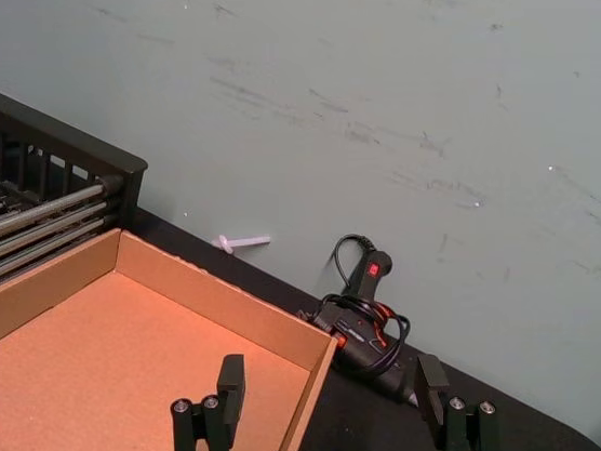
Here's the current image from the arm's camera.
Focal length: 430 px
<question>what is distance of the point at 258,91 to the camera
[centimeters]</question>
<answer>39.7</answer>
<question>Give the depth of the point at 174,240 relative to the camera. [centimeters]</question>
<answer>44.3</answer>
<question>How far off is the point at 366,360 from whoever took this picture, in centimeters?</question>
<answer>33.2</answer>
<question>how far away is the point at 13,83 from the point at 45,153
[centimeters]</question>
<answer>20.1</answer>
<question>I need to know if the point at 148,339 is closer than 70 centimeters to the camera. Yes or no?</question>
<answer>Yes.</answer>
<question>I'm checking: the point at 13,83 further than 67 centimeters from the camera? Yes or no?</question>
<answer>No.</answer>
